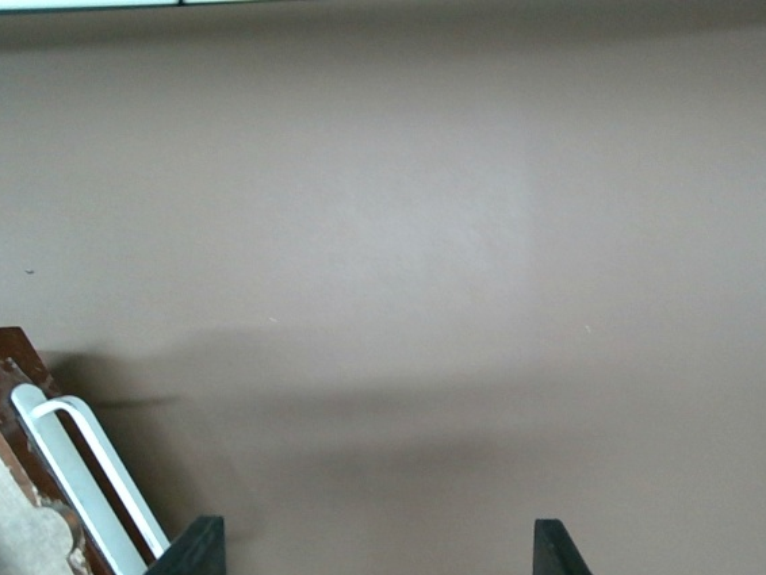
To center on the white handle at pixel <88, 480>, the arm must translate left.
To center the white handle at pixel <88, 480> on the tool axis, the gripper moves 24.7 cm left and 10.8 cm down.
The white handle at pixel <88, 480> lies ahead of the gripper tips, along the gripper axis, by 24.1 cm.
